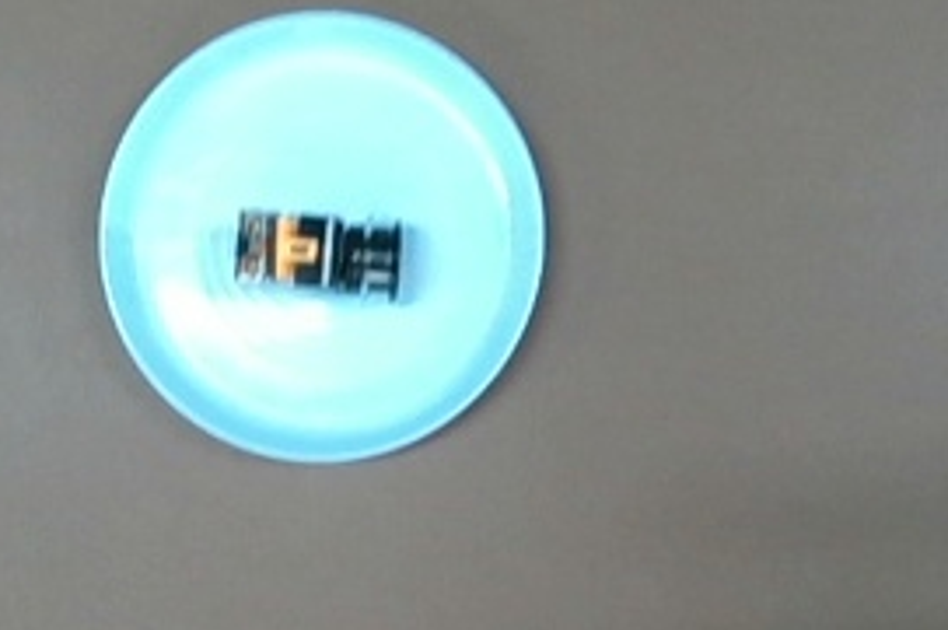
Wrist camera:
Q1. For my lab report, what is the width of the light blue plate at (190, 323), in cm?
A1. The light blue plate at (190, 323) is roughly 18.8 centimeters across.

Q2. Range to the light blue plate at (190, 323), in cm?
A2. The z-distance from the camera to the light blue plate at (190, 323) is 57.8 centimeters.

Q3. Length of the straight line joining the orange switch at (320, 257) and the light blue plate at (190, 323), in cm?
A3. The straight-line distance between the orange switch at (320, 257) and the light blue plate at (190, 323) is 7.1 centimeters.

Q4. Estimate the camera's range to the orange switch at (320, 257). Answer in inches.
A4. The orange switch at (320, 257) is at a depth of 21.4 inches.

